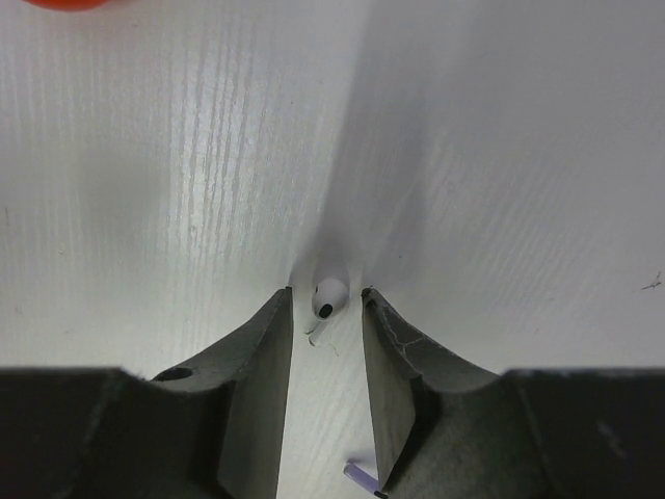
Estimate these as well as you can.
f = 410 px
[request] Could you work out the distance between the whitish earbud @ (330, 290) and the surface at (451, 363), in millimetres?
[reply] ~73 millimetres.
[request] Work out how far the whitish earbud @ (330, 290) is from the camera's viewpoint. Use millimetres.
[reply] ~150 millimetres.
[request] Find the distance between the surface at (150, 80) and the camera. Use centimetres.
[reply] ~12.3 centimetres.
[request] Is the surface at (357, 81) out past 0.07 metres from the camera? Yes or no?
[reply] Yes.
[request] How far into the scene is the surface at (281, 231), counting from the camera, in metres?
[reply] ~0.143 metres.
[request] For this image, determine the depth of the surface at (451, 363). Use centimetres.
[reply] ~8.1 centimetres.
